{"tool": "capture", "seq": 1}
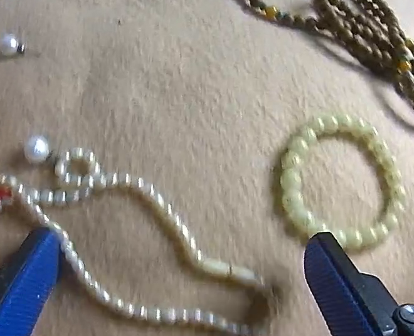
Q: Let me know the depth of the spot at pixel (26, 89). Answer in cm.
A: ~13.3 centimetres
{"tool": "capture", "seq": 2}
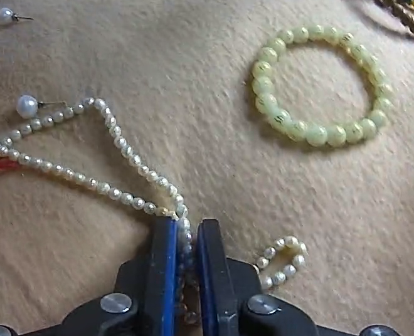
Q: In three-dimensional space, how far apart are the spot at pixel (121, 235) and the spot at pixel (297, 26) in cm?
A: ~11.8 centimetres
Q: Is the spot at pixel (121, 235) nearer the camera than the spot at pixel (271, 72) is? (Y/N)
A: Y
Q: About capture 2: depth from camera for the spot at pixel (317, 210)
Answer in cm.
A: ~12.9 centimetres
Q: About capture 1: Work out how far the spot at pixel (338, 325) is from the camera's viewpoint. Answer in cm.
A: ~9.1 centimetres
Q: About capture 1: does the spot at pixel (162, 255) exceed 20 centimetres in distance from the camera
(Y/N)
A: N
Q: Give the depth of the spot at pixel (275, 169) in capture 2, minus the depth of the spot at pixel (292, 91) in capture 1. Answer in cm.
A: -3.0 centimetres
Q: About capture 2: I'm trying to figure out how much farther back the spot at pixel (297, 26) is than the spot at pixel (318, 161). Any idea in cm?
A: ~2.7 centimetres
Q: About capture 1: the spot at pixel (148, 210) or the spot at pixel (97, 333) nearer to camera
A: The spot at pixel (97, 333)
